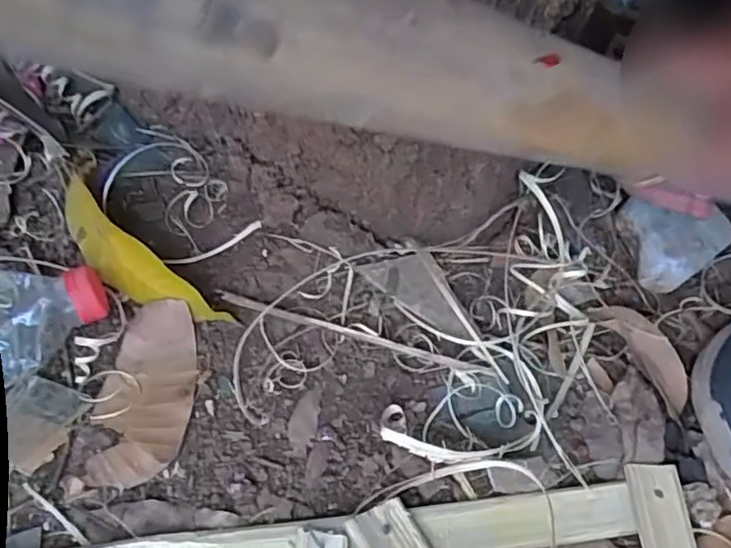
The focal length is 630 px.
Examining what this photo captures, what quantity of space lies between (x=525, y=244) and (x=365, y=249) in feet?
0.378

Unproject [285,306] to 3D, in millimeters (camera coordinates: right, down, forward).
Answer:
(-48, 20, 380)

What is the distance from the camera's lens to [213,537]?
1.005 ft

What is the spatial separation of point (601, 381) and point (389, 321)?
13.6 centimetres

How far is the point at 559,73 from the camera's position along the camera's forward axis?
8.02 inches

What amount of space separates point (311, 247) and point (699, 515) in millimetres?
267

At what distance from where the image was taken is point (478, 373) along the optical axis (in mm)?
370

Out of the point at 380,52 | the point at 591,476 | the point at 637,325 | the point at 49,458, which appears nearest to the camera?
the point at 380,52

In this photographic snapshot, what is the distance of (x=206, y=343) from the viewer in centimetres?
36.4

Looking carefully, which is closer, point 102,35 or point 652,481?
point 102,35

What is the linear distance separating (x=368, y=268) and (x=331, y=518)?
151 millimetres

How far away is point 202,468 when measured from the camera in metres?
0.326

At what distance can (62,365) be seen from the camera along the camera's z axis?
0.352 metres

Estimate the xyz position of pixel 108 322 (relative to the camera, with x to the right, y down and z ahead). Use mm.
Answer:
(-148, 28, 364)

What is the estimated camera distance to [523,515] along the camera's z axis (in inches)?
13.11

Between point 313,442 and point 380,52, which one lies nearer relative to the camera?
point 380,52

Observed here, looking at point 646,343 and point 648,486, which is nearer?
point 648,486

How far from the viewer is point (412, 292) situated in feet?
1.291

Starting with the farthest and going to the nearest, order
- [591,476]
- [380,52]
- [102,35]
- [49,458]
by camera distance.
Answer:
[591,476] → [49,458] → [380,52] → [102,35]

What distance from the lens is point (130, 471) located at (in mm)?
319

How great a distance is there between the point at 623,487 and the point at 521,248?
0.168 m

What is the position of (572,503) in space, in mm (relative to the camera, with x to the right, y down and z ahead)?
(111, 124, 341)

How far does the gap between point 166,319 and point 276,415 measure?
3.30 inches
